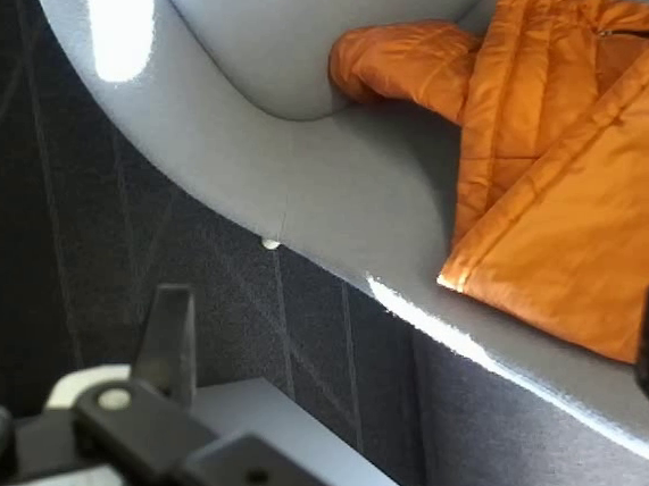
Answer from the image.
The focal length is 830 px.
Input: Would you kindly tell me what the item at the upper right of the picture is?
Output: It is an orange quilted jacket.
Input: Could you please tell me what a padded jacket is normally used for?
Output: Keeping a person warm
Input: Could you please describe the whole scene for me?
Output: An orange puffy jacket lies on a curved grey upholstered seat, with bright patches of sunlight on the fabric. Below and to the left is a dark floor covering with thin, lighter lines. Blurry black and white parts, probably the gripper, show in the lower left corner.
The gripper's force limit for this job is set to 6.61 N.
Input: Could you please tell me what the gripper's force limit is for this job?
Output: 6.61 N
Input: what is distance of the surface at (599, 451) to the camera
Output: approximately 98.3cm
